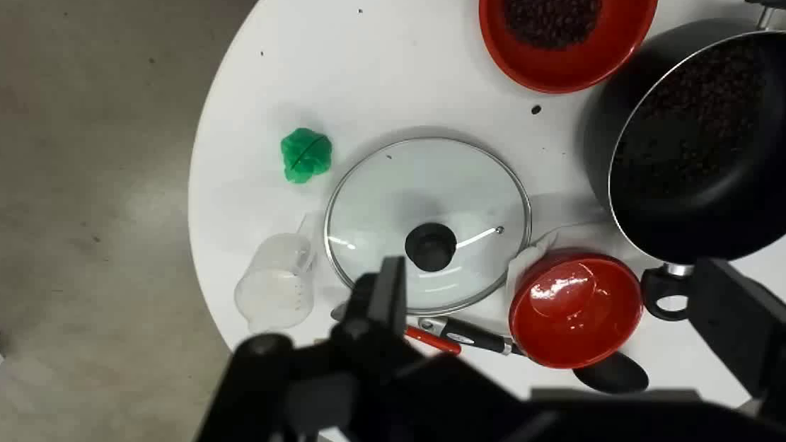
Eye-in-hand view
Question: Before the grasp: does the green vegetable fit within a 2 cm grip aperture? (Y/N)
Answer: N.

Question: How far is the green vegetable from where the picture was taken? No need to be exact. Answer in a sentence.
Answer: The distance from the camera to the green vegetable comes out to 51 cm.

